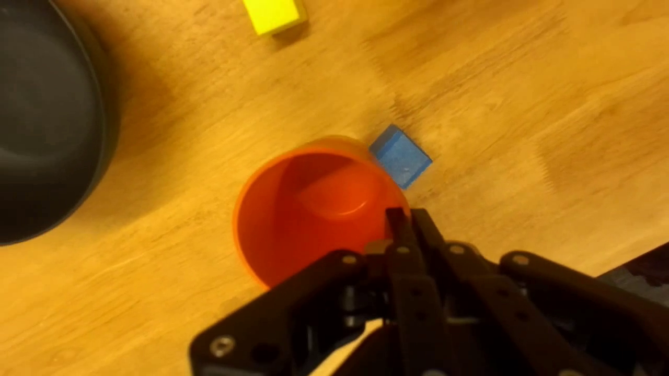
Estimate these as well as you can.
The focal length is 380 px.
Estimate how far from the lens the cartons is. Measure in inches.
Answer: I can't spot any cartons.
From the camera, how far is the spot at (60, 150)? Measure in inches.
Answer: About 10.7 inches.
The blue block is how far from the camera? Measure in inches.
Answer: Around 10.2 inches.
